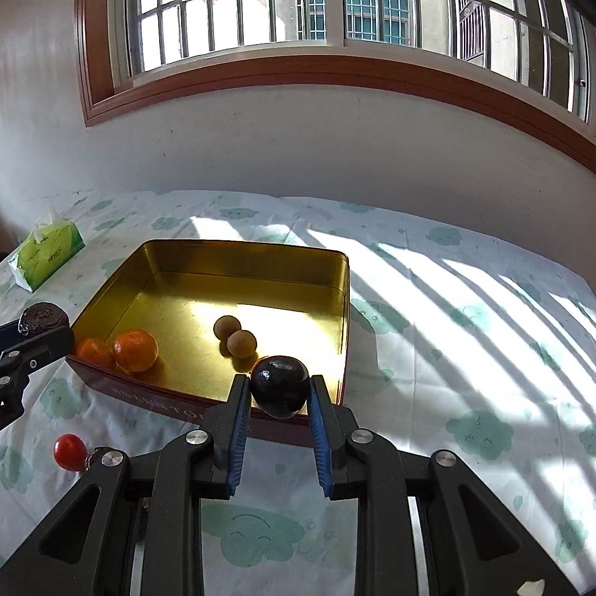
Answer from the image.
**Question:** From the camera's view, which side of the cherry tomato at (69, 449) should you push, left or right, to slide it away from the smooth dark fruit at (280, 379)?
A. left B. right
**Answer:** B.

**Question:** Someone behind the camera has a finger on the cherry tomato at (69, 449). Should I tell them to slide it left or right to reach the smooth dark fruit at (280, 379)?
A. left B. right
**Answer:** B.

